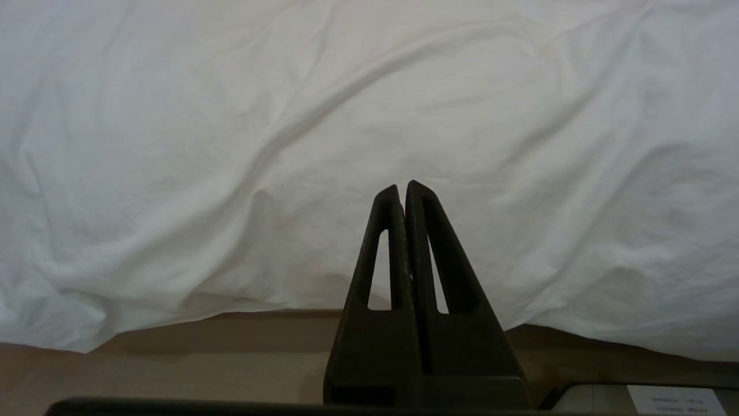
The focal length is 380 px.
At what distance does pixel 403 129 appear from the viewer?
28.3 cm

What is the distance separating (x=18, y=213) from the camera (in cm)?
32.7

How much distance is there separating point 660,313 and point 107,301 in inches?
20.61

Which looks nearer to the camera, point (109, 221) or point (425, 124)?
point (425, 124)

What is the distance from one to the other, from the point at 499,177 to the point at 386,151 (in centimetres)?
8.7

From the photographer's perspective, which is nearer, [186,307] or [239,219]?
[239,219]

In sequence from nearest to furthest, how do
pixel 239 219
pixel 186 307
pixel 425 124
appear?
pixel 425 124
pixel 239 219
pixel 186 307

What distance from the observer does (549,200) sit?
11.91 inches

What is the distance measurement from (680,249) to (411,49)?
27.3cm

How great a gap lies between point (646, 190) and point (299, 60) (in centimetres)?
29.8

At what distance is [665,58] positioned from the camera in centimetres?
30.2

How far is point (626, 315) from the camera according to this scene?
348mm

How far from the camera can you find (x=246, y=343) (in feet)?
2.449

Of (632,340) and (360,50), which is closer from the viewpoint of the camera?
(360,50)

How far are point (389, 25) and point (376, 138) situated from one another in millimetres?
108

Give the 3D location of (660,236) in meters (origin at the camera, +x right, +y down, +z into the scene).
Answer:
(0.238, 0.019, 0.308)

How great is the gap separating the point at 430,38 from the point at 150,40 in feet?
0.802

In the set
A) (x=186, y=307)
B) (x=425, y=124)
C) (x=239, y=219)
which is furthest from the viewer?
(x=186, y=307)

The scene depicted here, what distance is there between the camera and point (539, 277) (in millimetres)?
327

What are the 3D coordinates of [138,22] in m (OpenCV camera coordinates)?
(-0.214, -0.176, 0.346)

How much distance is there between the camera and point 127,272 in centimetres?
31.7

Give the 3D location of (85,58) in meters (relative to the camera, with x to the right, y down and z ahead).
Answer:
(-0.249, -0.135, 0.327)

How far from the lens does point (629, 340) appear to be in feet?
1.213
